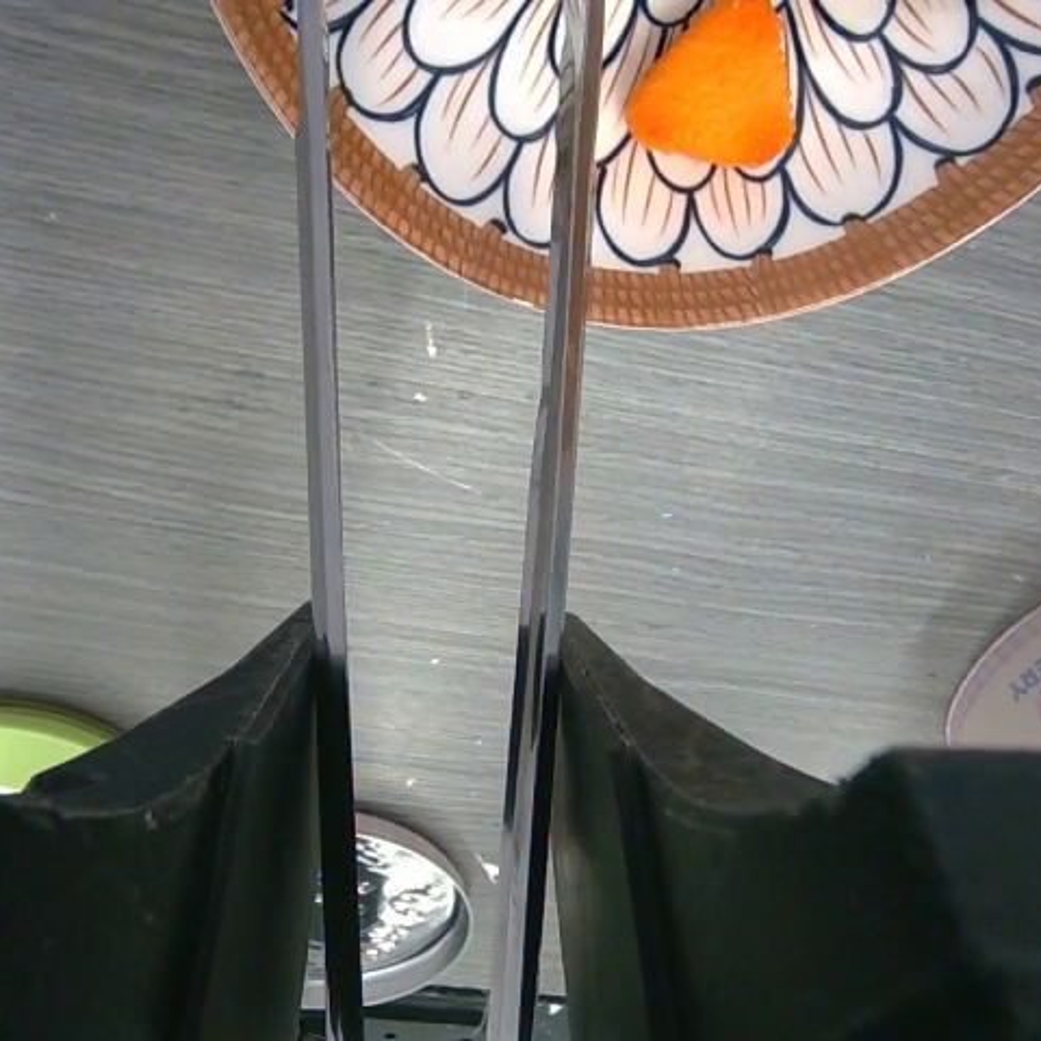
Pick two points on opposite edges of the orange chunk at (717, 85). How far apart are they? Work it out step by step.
Real size ≈ 3.1 cm
Edges: (638, 85), (788, 85)
Size in the image = 788 - 638 = 150 px
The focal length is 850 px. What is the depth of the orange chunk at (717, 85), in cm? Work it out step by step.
Distance from the camera = focal length × real size / size in the image = 850 × 3.1 / 150 = 17.6 cm
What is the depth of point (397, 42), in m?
0.178
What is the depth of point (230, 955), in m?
0.075
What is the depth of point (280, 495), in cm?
26.1
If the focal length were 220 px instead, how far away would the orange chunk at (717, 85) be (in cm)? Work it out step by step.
Distance from the camera = focal length × real size / size in the image = 220 × 3.1 / 150 = 4.5 cm
